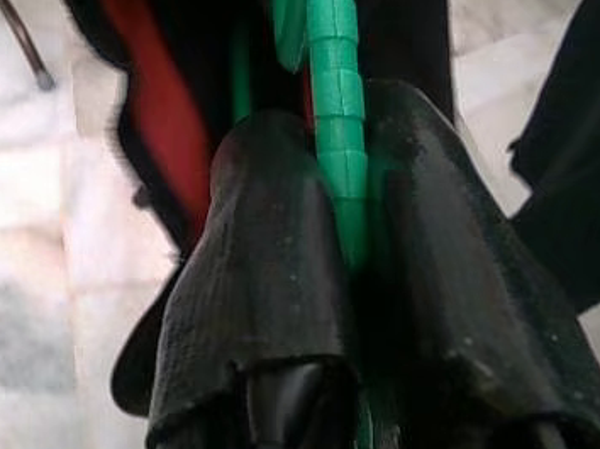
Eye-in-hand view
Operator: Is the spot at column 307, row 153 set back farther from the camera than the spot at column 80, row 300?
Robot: no
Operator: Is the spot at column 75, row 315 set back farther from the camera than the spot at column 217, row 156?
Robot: yes
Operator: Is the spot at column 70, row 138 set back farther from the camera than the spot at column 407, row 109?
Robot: yes
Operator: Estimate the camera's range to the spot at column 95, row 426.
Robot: about 80.5 cm
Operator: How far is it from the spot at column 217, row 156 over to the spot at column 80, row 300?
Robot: about 85.6 cm
